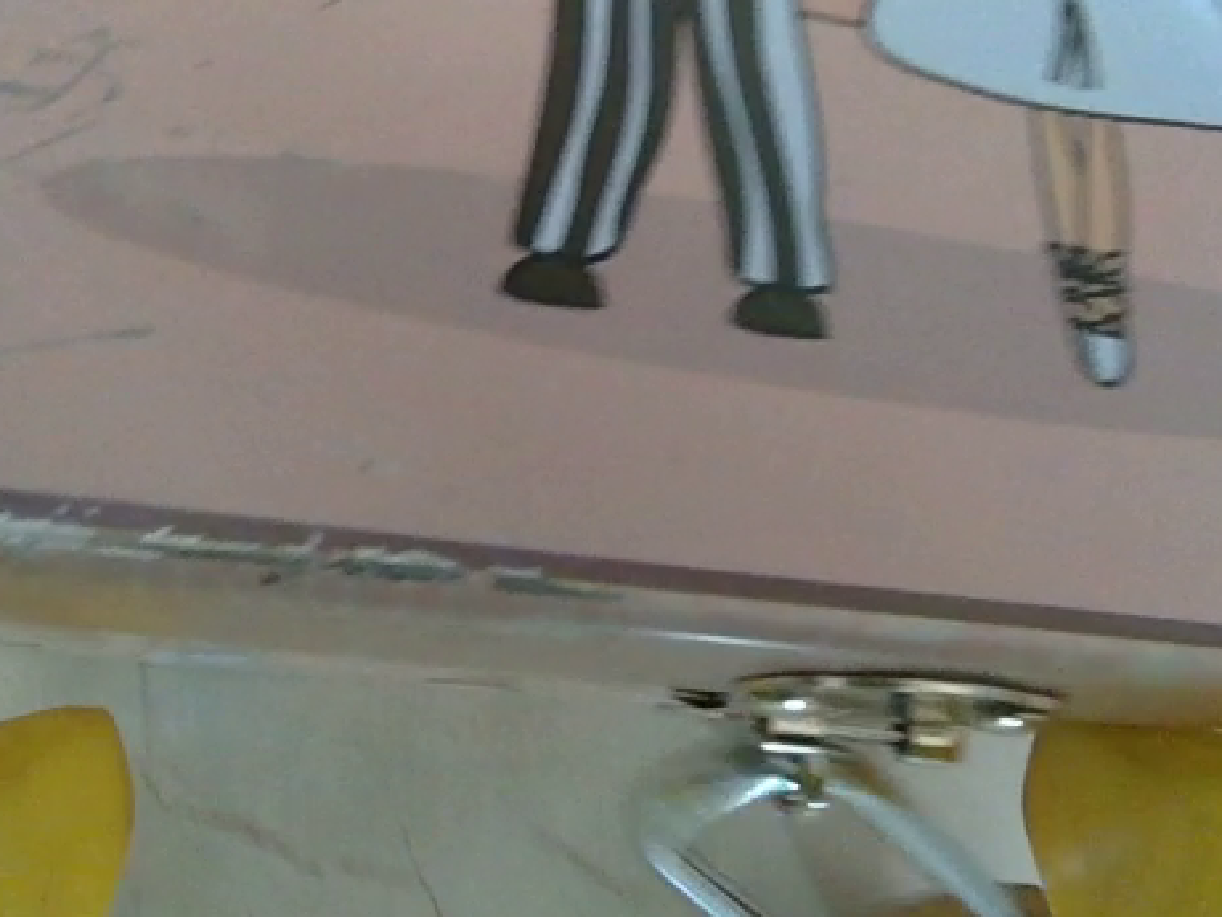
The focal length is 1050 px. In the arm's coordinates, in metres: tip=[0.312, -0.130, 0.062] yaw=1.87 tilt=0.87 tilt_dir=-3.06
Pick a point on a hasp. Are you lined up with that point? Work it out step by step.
Hasp: pixel (873, 714)
Where the gripper would land if lowered vertically: (485, 779)
Gap right in the picture ≈ 0.022 m
Gap up in the picture ≈ 0.004 m
Picture right, in the arm's axes = (cos(yaw), sin(yaw)) = (cos(1.87), sin(1.87)) = (-0.295, 0.956)
Picture up, in the arm's axes = (-sin(yaw), cos(yaw)) = (-0.956, -0.295)
Move = gap right · picture right + gap up · picture up = 0.022 · (-0.295, 0.956) + 0.004 · (-0.956, -0.295) = (-0.010, 0.020) m
Goal = tip + move = (0.312, -0.130) + (-0.010, 0.020) = (0.302, -0.110) m
Length of the move = √((-0.010)² + 0.020²) = 0.022 m
Lined up (within 0.02 m)? 0.022 ≥ 0.02, so no
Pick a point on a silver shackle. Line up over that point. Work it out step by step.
Silver shackle: pixel (846, 881)
Where the gripper would land if lowered vertically: (485, 779)
Gap right in the picture ≈ 0.048 m
Gap up in the picture ≈ -0.013 m
Picture right, in the arm's axes = (cos(yaw), sin(yaw)) = (cos(1.87), sin(1.87)) = (-0.295, 0.956)
Picture up, in the arm's axes = (-sin(yaw), cos(yaw)) = (-0.956, -0.295)
Move = gap right · picture right + gap up · picture up = 0.048 · (-0.295, 0.956) + (-0.013) · (-0.956, -0.295) = (-0.002, 0.050) m
Goal = tip + move = (0.312, -0.130) + (-0.002, 0.050) = (0.310, -0.080) m
Length of the move = √((-0.002)² + 0.050²) = 0.050 m
Lined up before the move (within 0.02 m)? 0.050 ≥ 0.02, so no
